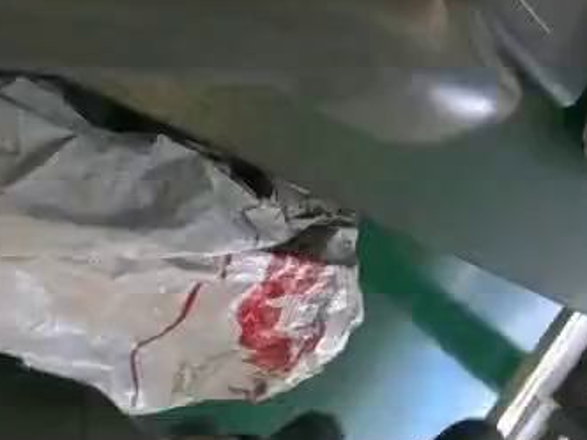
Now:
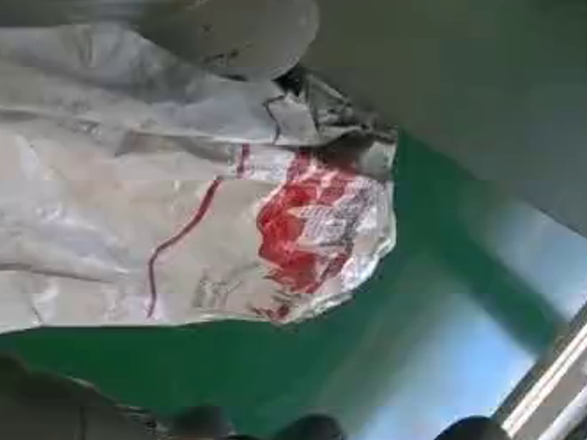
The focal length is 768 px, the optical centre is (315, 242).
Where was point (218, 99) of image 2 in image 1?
[204, 220]
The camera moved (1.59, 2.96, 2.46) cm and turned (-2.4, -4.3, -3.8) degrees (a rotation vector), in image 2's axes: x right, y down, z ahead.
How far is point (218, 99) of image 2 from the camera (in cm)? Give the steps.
In image 1: (204, 220)
Lens distortion: small
Without the rotation = (204, 220) rotated by (2.4, 4.3, 3.8) degrees = (265, 183)
Disparity in y = 183 - 99 = 84 px
Pixels from centre = 183 - 242 = -59 px
Depth = (focal length · move down - pixels from centre · move ahead) / disparity = (768 · 2.96 - (-59) · 2.46) / 84 = (2273.28 - (-145.14)) / 84 = 2418.42 / 84 = 28.8 cm
